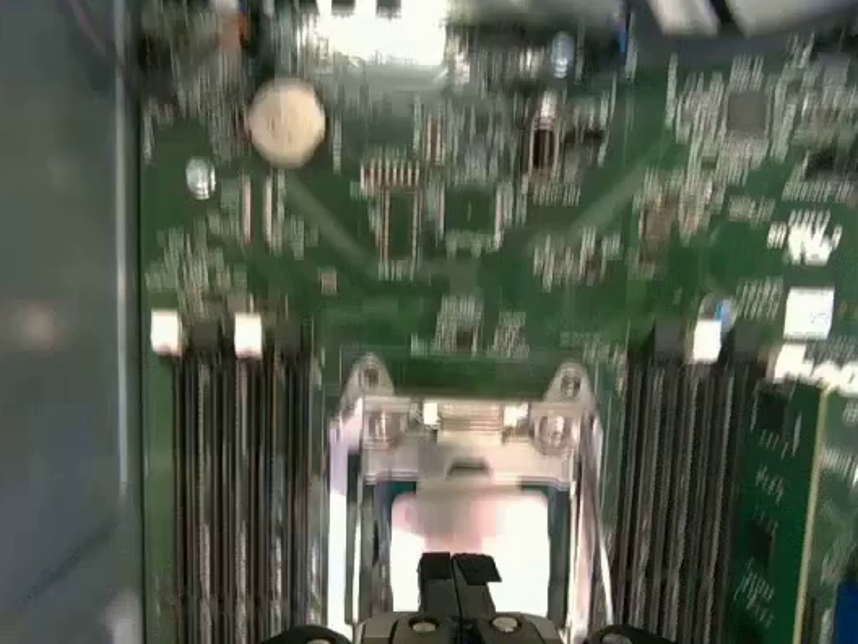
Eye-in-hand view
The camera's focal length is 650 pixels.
Q1. Planning a pinch grasp: is the round coin battery at <285, 117> narrower than the 2 inches finger gap?
A1. Yes

Q2. Tell me how far into the scene the round coin battery at <285, 117> sits, measured from the camera. Give it in inches.
A2. 6.9

